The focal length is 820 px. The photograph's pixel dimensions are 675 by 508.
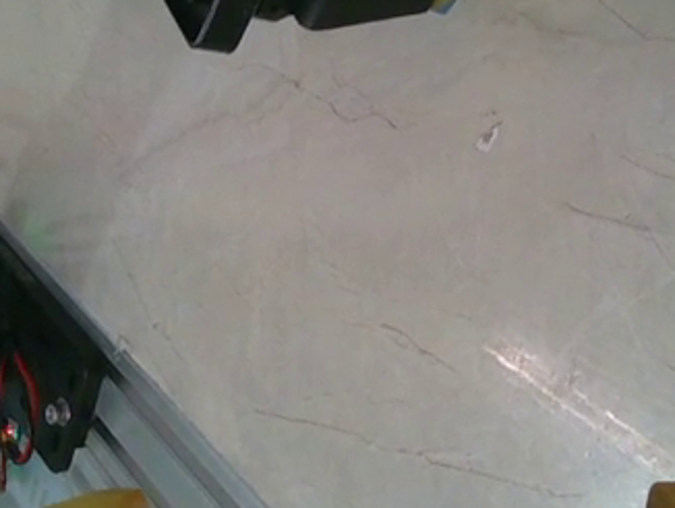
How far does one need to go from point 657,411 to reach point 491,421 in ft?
0.172

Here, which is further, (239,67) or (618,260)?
(239,67)

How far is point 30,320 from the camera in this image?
428 millimetres

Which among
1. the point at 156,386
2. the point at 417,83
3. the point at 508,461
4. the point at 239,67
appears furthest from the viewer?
the point at 156,386

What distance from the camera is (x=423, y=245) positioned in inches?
10.30

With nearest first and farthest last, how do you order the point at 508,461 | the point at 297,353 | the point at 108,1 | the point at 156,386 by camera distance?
the point at 508,461 < the point at 297,353 < the point at 156,386 < the point at 108,1

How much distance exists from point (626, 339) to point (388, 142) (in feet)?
0.338

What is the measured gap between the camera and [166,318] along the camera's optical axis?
364mm

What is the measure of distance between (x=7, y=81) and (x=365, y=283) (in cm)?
30.3

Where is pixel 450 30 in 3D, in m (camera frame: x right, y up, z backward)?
(0.036, 0.071, -0.253)

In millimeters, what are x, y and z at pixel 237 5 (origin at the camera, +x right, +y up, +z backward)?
(-21, 52, -170)

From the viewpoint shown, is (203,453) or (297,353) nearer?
(297,353)

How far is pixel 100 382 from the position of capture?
402 mm

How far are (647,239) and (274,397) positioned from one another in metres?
0.160

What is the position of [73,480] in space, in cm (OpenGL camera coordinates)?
(-13.4, -11.5, -42.4)

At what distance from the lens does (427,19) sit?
259mm

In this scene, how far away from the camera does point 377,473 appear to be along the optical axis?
0.277 metres

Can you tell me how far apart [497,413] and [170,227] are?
180mm

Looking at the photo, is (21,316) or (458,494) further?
(21,316)

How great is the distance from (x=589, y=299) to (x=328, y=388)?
0.108 m

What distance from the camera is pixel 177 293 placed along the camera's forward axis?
35.9cm

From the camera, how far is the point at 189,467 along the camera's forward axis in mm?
354

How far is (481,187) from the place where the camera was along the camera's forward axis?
0.805 feet
